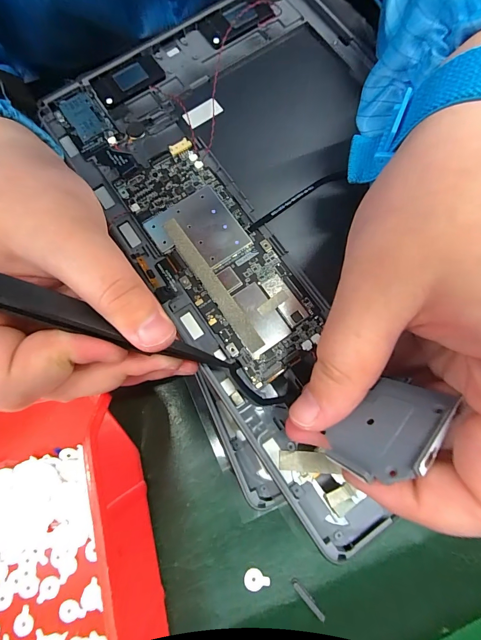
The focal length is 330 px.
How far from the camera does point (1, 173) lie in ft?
0.360

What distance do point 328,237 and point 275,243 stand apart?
1.08 inches

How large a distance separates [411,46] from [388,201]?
6.6 centimetres

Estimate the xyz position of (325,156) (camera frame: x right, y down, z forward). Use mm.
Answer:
(45, -87, 175)

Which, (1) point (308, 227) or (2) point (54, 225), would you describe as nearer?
(2) point (54, 225)

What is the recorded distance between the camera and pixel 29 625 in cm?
15.4

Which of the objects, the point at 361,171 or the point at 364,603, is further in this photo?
the point at 364,603

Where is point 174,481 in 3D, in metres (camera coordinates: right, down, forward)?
(-0.035, 0.085, 0.173)

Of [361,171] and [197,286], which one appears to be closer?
[361,171]

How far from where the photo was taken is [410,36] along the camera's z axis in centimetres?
10.8

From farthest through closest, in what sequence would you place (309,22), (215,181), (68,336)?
(309,22) > (215,181) > (68,336)

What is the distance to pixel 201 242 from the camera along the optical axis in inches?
6.20

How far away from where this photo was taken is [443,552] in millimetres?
164

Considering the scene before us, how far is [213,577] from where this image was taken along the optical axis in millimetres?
164

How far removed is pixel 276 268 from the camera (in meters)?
0.156

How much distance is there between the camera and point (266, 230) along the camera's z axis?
0.161 m

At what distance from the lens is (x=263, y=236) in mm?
160

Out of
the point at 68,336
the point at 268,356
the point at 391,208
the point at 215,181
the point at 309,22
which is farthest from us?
the point at 309,22

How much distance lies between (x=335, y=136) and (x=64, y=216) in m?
0.145

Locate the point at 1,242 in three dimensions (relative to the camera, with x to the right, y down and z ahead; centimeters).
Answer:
(-7.6, -2.5, 10.5)

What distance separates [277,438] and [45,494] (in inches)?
4.83

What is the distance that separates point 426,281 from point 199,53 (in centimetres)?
18.8

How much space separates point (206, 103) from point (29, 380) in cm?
16.3
